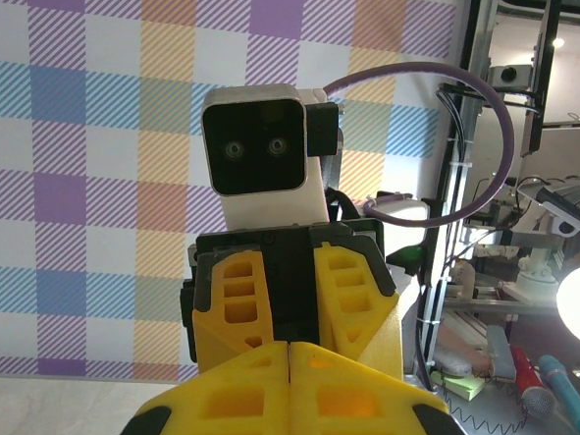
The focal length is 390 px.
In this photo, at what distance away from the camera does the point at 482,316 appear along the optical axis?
46.08 inches

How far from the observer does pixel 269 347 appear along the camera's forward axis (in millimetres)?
87

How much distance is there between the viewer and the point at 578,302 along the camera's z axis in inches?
24.10

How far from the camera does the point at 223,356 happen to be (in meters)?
0.11

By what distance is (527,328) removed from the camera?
1.19 metres

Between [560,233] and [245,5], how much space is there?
2.306 ft

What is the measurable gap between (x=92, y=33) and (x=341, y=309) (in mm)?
686

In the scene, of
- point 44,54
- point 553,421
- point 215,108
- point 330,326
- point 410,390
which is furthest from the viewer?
point 553,421

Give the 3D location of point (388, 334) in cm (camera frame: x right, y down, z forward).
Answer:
(3.0, 3.6, 11.9)

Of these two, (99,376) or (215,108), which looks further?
(99,376)

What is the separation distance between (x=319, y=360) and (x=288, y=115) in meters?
0.11

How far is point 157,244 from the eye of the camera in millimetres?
701

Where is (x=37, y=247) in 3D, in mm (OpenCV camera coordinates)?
(-454, 55, 682)

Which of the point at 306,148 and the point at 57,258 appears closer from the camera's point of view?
the point at 306,148

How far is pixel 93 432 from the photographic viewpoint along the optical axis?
0.54 meters

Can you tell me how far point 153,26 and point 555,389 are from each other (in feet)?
3.23

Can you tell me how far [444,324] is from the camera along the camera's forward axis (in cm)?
101.0

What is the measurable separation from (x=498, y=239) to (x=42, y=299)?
0.86 metres

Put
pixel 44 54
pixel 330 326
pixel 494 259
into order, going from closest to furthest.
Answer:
pixel 330 326
pixel 44 54
pixel 494 259

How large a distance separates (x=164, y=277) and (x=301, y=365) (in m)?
0.68

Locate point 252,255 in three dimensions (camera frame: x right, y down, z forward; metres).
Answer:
(-0.015, 0.015, 0.154)

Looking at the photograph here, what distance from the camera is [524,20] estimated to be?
3641 millimetres
